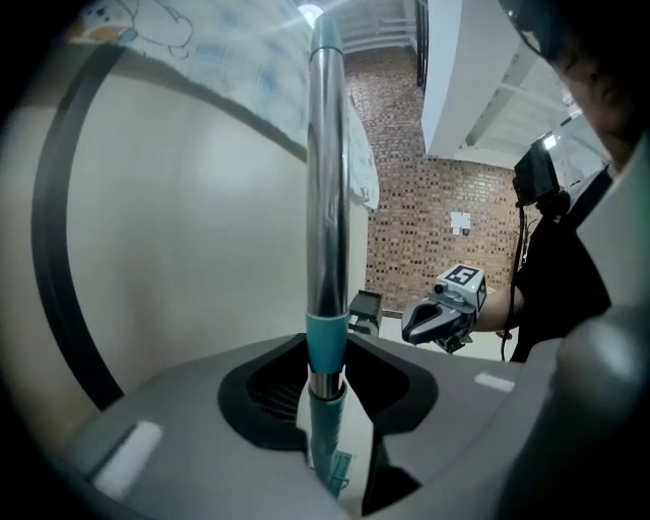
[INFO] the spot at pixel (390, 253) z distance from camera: 85.0 inches
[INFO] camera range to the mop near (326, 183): 2.8 inches
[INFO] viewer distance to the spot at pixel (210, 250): 4.1 inches
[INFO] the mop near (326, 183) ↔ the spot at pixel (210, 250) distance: 4.1 inches
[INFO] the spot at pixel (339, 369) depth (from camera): 3.5 inches
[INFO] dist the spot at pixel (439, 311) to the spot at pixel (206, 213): 13.0 inches
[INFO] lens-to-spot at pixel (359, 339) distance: 3.5 inches
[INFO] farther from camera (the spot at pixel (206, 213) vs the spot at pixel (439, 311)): the spot at pixel (439, 311)
